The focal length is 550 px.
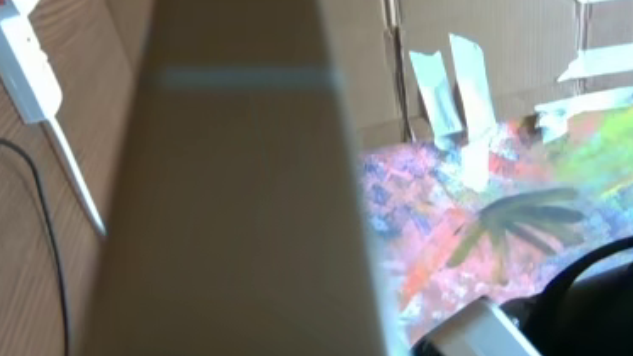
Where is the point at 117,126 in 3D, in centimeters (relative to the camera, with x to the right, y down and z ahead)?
(-28.2, -7.3, 75.4)

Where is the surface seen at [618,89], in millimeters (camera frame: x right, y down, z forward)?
(545, -163, 1066)

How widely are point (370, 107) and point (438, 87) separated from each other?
12.3 centimetres

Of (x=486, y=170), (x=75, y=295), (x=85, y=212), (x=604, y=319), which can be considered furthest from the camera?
(x=486, y=170)

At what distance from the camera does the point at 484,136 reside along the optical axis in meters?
1.078

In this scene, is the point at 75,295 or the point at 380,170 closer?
the point at 75,295

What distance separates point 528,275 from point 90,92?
103.2 centimetres

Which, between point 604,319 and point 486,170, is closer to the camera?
point 604,319

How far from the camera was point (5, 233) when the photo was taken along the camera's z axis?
42.3 centimetres

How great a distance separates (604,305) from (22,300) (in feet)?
1.341

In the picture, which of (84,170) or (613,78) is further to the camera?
(613,78)

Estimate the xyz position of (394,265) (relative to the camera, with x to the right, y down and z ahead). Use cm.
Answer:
(16.6, 18.9, 123.3)

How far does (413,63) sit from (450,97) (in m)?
0.103

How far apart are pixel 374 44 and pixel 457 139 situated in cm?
26.1

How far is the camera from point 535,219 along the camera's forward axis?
1.212m

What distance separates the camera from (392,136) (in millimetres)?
1048

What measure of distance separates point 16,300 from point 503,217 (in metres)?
0.996

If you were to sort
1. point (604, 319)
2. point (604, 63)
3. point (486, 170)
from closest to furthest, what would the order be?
1. point (604, 319)
2. point (604, 63)
3. point (486, 170)

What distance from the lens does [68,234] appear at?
0.534 m

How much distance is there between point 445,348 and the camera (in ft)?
0.534

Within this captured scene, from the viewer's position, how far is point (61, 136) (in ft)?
1.765

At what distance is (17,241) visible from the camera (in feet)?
1.446

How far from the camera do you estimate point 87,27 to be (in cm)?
71.0
